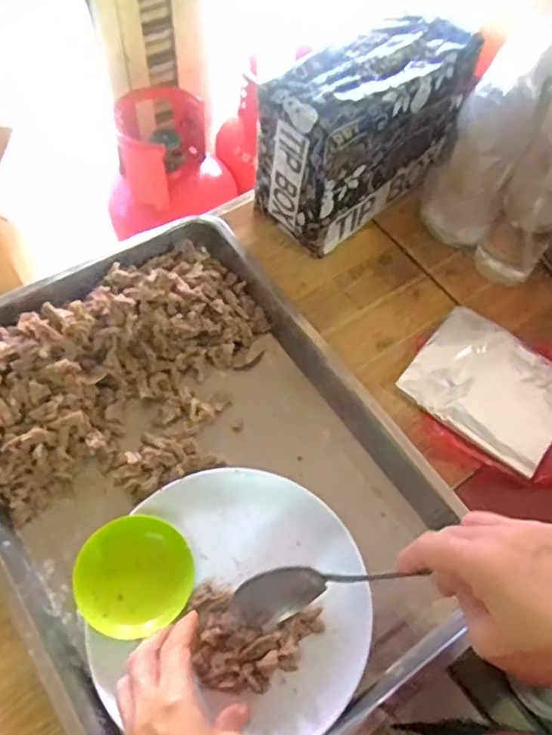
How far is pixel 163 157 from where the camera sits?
115.2cm

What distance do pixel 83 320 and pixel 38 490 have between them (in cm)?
15.4

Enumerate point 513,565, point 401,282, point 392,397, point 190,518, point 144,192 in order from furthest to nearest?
point 144,192
point 401,282
point 392,397
point 190,518
point 513,565

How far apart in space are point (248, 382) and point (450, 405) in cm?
20.1

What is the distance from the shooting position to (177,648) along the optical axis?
0.43 metres

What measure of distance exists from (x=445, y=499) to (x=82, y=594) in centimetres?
30.5

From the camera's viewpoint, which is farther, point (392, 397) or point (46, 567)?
point (392, 397)

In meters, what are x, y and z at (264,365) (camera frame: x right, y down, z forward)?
(-0.011, -0.002, 0.612)

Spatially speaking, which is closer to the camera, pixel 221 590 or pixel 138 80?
pixel 221 590

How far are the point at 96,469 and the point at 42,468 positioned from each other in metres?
0.05

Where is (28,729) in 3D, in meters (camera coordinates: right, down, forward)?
(-0.181, 0.265, 0.453)

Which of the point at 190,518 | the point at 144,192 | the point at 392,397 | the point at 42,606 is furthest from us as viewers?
the point at 144,192

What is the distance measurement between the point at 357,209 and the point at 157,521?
387 mm

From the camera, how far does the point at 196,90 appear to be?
1.33 m

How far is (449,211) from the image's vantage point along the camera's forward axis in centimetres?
67.1

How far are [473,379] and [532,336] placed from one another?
10.2cm

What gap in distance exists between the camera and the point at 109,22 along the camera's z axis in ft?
3.63

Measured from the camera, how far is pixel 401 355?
629mm

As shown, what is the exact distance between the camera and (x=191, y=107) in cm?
122.0

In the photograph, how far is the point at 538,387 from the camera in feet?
2.01

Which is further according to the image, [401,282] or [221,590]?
[401,282]

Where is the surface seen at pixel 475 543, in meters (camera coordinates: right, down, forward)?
(0.115, 0.102, 0.350)

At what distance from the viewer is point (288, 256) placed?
2.237 feet
